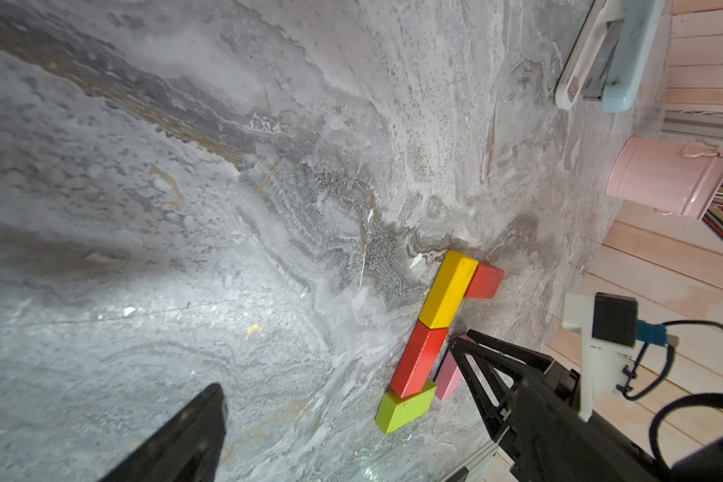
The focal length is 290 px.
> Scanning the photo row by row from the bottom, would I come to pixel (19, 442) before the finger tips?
Yes.
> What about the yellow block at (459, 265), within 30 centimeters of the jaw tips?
Yes.
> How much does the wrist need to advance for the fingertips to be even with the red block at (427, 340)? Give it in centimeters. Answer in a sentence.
The red block at (427, 340) lies ahead of the gripper tips, along the gripper axis, by 10.7 centimeters.
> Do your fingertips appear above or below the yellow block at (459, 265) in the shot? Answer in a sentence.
In the shot, the fingertips are below the yellow block at (459, 265).
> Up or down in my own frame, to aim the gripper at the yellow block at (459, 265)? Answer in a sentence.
In the gripper's frame, pointing straight at the yellow block at (459, 265) requires the gripper to move down.
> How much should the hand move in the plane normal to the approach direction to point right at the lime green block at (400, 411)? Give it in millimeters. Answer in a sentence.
To center the lime green block at (400, 411) on the tool axis, the gripper moves 25 millimeters right and 153 millimeters down.
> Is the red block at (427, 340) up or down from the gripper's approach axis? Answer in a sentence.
In the gripper's frame, pointing straight at the red block at (427, 340) requires the gripper to move down.
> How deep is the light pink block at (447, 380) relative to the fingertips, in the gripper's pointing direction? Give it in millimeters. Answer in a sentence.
The forward offset of the light pink block at (447, 380) from the gripper's fingertips along the gripper's pointing direction is 132 millimeters.
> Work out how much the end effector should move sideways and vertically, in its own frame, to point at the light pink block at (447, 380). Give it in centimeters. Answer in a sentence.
The sideways and vertical offset from the gripper's axis to the light pink block at (447, 380) is 7.5 centimeters right and 17.0 centimeters down.
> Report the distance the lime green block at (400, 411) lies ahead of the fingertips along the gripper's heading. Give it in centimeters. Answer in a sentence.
Along the tool axis, the lime green block at (400, 411) sits beyond the tool tip by 9.2 centimeters.
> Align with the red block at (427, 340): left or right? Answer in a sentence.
To line up with the red block at (427, 340), the gripper must shift right.
